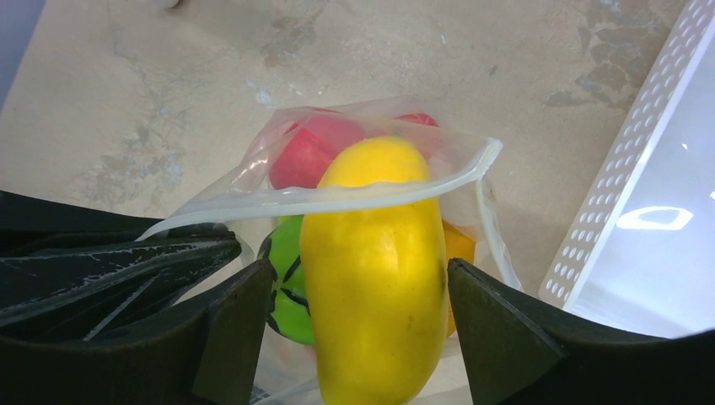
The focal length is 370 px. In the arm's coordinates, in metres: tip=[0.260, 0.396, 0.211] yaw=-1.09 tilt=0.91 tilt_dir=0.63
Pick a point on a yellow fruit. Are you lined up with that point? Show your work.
Yellow fruit: pixel (375, 291)
Going straight down, the gripper lands at: (359, 272)
Offset right in the image ≈ 0.008 m
Offset up in the image ≈ -0.006 m
Image right, in the arm's axes = (cos(yaw), sin(yaw)) = (cos(-1.09), sin(-1.09)) = (0.462, -0.887)
Image up, in the arm's axes = (-sin(yaw), cos(yaw)) = (0.887, 0.462)
Move = offset right · image right + offset up · image up = 0.008 · (0.462, -0.887) + (-0.006) · (0.887, 0.462) = (-0.002, -0.010) m
New position = tip + move = (0.260, 0.396) + (-0.002, -0.010) = (0.258, 0.386) m
Distance to move = √((-0.002)² + (-0.010)²) = 0.010 m
Lined up (within 0.02 m)? 0.010 < 0.02, so yes
